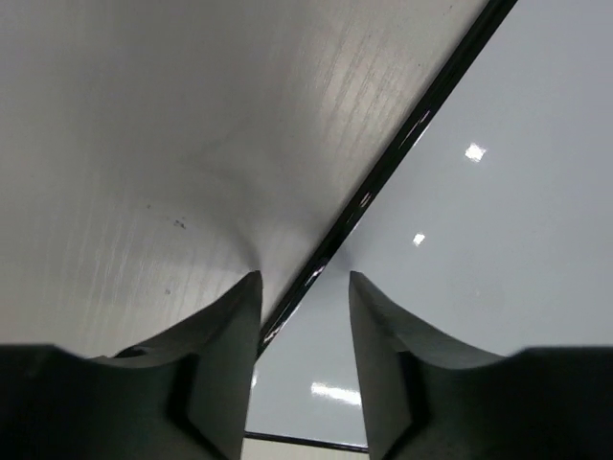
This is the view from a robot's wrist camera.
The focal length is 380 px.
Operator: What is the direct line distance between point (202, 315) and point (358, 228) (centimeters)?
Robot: ~8 centimeters
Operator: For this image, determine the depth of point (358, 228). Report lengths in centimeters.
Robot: ~15 centimeters
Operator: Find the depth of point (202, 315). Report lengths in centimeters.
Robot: ~10 centimeters
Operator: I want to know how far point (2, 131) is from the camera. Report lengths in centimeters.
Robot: ~11 centimeters
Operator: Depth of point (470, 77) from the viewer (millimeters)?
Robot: ~124 millimeters
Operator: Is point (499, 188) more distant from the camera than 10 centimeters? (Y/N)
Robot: Y
